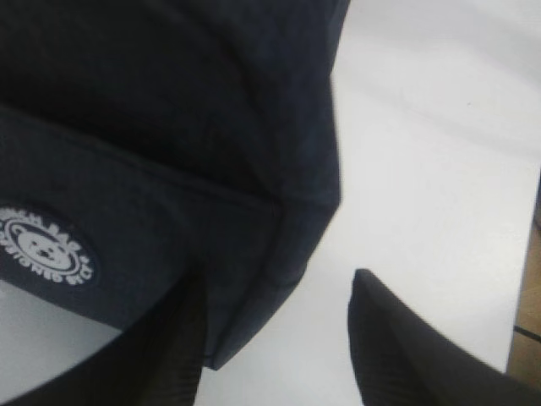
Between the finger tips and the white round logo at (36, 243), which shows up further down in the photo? the finger tips
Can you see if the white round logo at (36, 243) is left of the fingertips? yes
